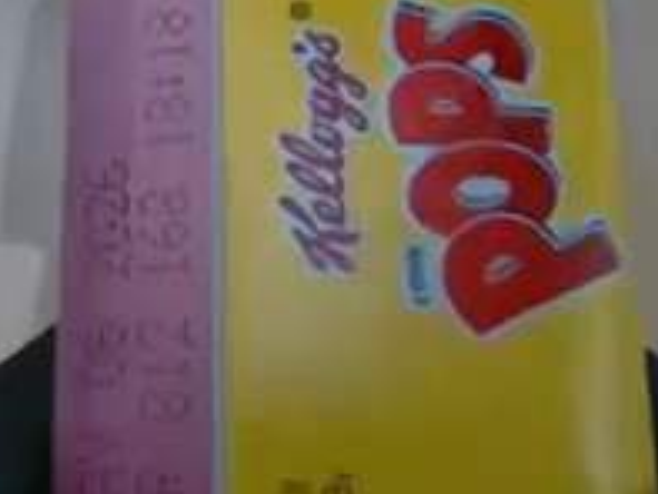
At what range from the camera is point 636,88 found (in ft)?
0.81

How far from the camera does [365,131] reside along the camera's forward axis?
3.12 inches

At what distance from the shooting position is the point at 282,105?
0.260 ft

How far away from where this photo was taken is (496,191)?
0.08 meters

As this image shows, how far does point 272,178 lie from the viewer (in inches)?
3.07

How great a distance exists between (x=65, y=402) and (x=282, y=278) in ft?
0.06

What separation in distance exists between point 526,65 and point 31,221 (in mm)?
147

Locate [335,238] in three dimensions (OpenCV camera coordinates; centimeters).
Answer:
(0.0, -0.1, 7.7)

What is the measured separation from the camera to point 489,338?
0.08 meters

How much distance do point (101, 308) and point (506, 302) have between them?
28mm

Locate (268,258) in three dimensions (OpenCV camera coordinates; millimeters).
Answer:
(-4, 1, 77)

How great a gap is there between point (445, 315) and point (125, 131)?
0.03m

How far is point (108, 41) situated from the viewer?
0.264ft

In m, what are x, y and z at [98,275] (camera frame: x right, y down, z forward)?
(-0.017, 0.002, 0.077)

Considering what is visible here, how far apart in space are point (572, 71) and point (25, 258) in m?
0.15

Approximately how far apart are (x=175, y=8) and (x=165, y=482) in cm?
3.5

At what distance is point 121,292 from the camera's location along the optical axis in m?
0.08

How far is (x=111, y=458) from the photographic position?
0.07 metres
